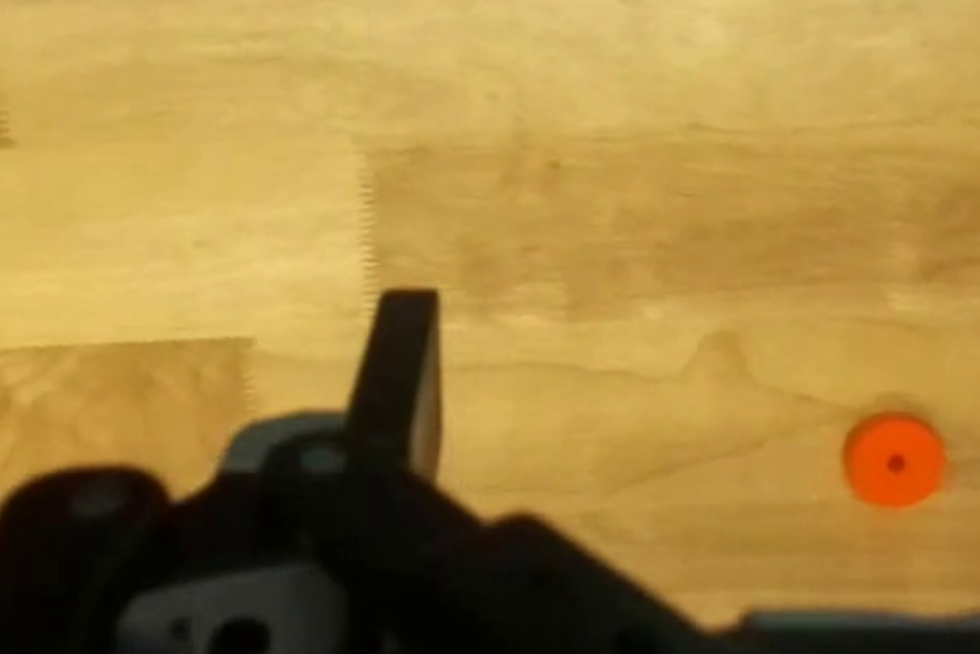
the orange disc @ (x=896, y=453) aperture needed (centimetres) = 3.8
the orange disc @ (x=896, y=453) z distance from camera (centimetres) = 49.0
